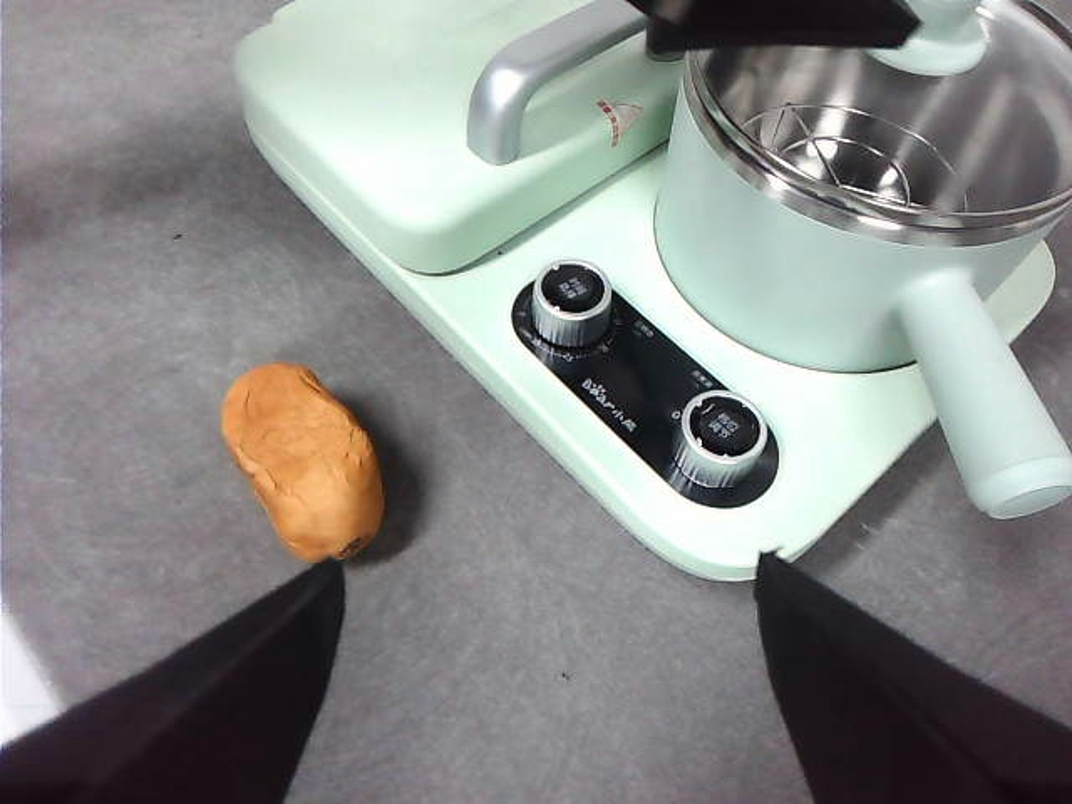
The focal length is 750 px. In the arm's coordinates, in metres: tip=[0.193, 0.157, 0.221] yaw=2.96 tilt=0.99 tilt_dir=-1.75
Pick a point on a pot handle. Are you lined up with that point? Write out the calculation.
Pot handle: pixel (1007, 444)
Where the gripper would land, going straight down: (544, 786)
Gap right in the image: about 0.142 m
Gap up in the image: about 0.079 m
Image right, in the arm's axes = (cos(yaw), sin(yaw)) = (cos(2.96), sin(2.96)) = (-0.984, 0.181)
Image up, in the arm's axes = (-sin(yaw), cos(yaw)) = (-0.181, -0.984)
Move = gap right * image right + gap up * image up = 0.142 * (-0.984, 0.181) + 0.079 * (-0.181, -0.984) = (-0.154, -0.052) m
New position = tip + move = (0.193, 0.157) + (-0.154, -0.052) = (0.039, 0.105) m
Length of the move = sqrt((-0.154)^2 + (-0.052)^2) = 0.163 m
Lined up (within 0.02 m)? 0.163 >= 0.02, so no
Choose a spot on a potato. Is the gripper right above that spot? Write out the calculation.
Potato: pixel (304, 451)
Where the gripper would land, going straight down: (544, 786)
Gap right in the image: about -0.099 m
Gap up in the image: about 0.112 m
Image right, in the arm's axes = (cos(yaw), sin(yaw)) = (cos(2.96), sin(2.96)) = (-0.984, 0.181)
Image up, in the arm's axes = (-sin(yaw), cos(yaw)) = (-0.181, -0.984)
Move = gap right * image right + gap up * image up = -0.099 * (-0.984, 0.181) + 0.112 * (-0.181, -0.984) = (0.077, -0.128) m
New position = tip + move = (0.193, 0.157) + (0.077, -0.128) = (0.270, 0.029) m
Length of the move = sqrt(0.077^2 + (-0.128)^2) = 0.149 m
Lined up (within 0.02 m)? 0.149 >= 0.02, so no
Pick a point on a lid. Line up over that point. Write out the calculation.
Lid: pixel (865, 108)
Where the gripper would land, going straight down: (544, 786)
Gap right in the image: about 0.139 m
Gap up in the image: about 0.253 m
Image right, in the arm's axes = (cos(yaw), sin(yaw)) = (cos(2.96), sin(2.96)) = (-0.984, 0.181)
Image up, in the arm's axes = (-sin(yaw), cos(yaw)) = (-0.181, -0.984)
Move = gap right * image right + gap up * image up = 0.139 * (-0.984, 0.181) + 0.253 * (-0.181, -0.984) = (-0.183, -0.224) m
New position = tip + move = (0.193, 0.157) + (-0.183, -0.224) = (0.010, -0.067) m
Length of the move = sqrt((-0.183)^2 + (-0.224)^2) = 0.289 m
Lined up before moving (within 0.02 m)? 0.289 >= 0.02, so no
